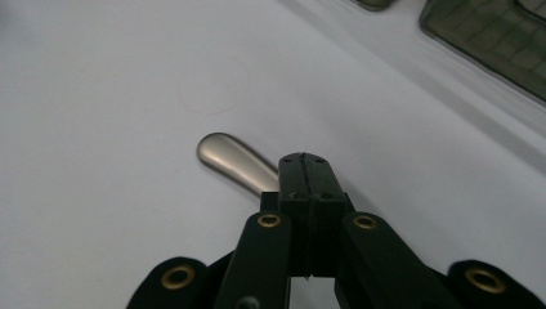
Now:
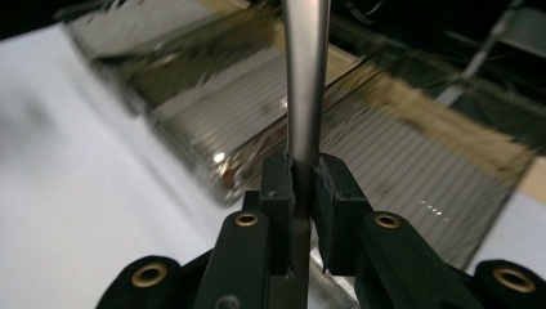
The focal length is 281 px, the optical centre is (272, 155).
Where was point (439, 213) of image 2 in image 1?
out of view
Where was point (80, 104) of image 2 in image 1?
out of view
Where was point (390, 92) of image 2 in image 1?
out of view
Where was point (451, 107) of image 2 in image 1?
out of view
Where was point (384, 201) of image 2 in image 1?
out of view
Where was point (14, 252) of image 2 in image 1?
[50, 79]
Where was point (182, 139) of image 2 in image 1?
out of view
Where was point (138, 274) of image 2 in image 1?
on the gripper
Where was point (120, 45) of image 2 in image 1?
out of view
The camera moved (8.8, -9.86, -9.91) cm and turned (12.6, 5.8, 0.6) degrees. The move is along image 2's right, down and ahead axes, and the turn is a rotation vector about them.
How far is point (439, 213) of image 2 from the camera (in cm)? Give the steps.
Match in image 1: out of view, so can't triangulate
Depth: about 27.7 cm
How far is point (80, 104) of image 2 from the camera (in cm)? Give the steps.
Match in image 1: out of view, so can't triangulate
Depth: about 37.2 cm
